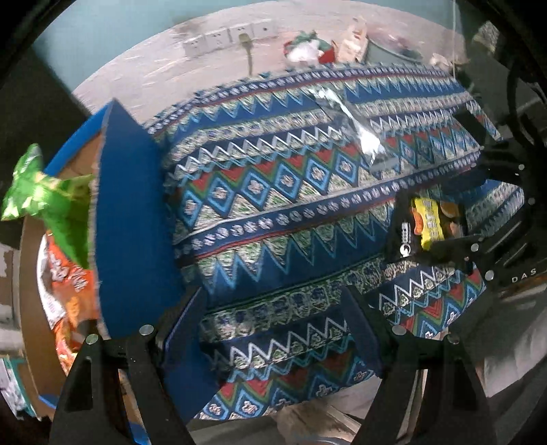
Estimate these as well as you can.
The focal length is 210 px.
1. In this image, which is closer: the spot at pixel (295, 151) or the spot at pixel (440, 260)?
Of the spot at pixel (295, 151) and the spot at pixel (440, 260), the camera is closer to the spot at pixel (440, 260).
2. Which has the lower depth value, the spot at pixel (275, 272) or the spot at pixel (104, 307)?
The nearer to the camera, of the spot at pixel (275, 272) and the spot at pixel (104, 307), is the spot at pixel (104, 307).
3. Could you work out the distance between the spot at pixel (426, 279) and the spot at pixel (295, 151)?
From the spot at pixel (426, 279) to the spot at pixel (295, 151) it is 20.2cm.
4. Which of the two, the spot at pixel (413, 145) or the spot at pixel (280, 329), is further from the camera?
Looking at the spot at pixel (413, 145) and the spot at pixel (280, 329), the one further back is the spot at pixel (413, 145).
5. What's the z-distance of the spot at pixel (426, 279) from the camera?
Looking through the camera, the spot at pixel (426, 279) is about 16.8cm away.
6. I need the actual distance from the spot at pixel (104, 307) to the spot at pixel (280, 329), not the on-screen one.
The actual distance between the spot at pixel (104, 307) and the spot at pixel (280, 329) is close to 13.5cm.
